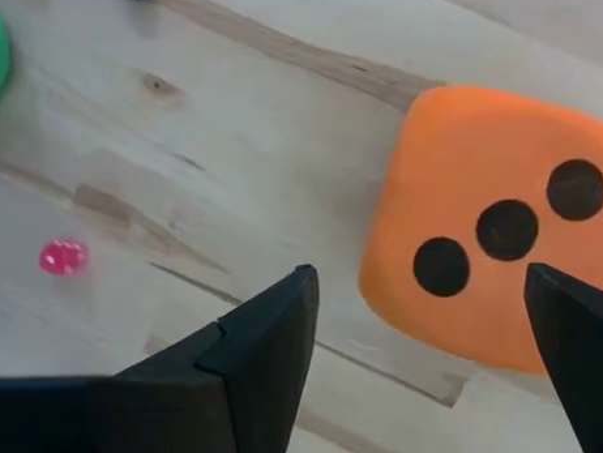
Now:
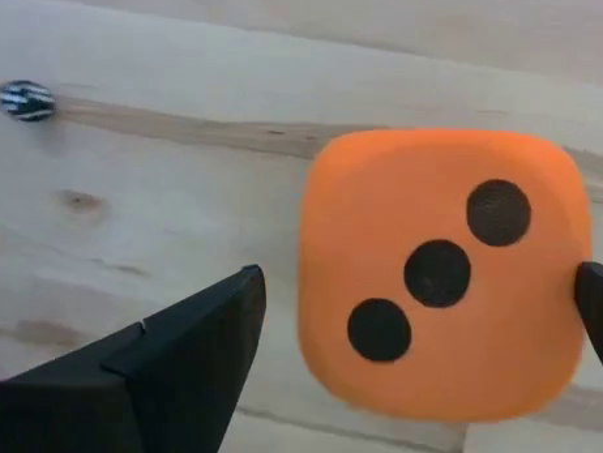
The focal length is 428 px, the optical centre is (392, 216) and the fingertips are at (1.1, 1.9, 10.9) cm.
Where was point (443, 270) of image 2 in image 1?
[513, 228]
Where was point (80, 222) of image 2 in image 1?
[153, 106]
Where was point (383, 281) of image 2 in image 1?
[457, 224]
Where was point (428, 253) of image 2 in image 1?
[504, 210]
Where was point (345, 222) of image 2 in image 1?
[439, 162]
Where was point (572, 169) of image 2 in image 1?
out of view
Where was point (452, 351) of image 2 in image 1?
[498, 298]
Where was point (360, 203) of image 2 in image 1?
[457, 148]
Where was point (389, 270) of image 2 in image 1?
[465, 217]
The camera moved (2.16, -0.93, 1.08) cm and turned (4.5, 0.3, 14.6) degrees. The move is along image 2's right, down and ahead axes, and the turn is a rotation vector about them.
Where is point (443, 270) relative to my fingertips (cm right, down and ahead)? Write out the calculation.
In image 1: (513, 228)
Lens distortion: small
With the camera's turn undone = (513, 228) rotated by (-4.5, -0.3, -14.6) degrees = (514, 231)
Disparity in x = 514 - 443 = 71 px
Pixels from centre = 514 - 392 = 122 px
Depth = (focal length × move right - pixels from centre × move ahead) / disparity = (428 × 2.16 - 122 × 1.08) / 71 = (924.48 - 131.76) / 71 = 792.72 / 71 = 11.2 cm
Right of the camera = (x - centre x) × depth / focal length = (443 - 392) × 11.2 / 428 = 1.3 cm
Down from the camera = (y - centre y) × depth / focal length = (270 - 216) × 11.2 / 428 = 1.4 cm
Offset = (right, down, depth) - fingertips = (1.3, 1.4, 11.2) - (1.1, 1.9, 10.9) = (0.2, -0.5, 0.3) cm
Would the fingertips close on that exact spot? yes
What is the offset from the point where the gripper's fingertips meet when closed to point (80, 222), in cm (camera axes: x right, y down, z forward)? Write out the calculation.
In image 1: (153, 106)
Lens distortion: small
With the camera's turn undone = (153, 106) rotated by (-4.5, -0.3, -14.6) degrees = (137, 204)
Disparity in x = 137 - 80 = 57 px
Pixels from centre = 137 - 392 = -255 px
Depth = (focal length × move right - pixels from centre × move ahead) / disparity = (428 × 2.16 - (-255) × 1.08) / 57 = (924.48 - (-275.4)) / 57 = 1199.88 / 57 = 21.1 cm
Right of the camera ≈ -15.6 cm
Down from the camera ≈ 0.3 cm
Offset = (right, down, depth) - fingertips = (-15.6, 0.3, 21.1) - (1.1, 1.9, 10.9) = (-16.7, -1.6, 10.2) cm
Would the fingertips close on that exact spot? no
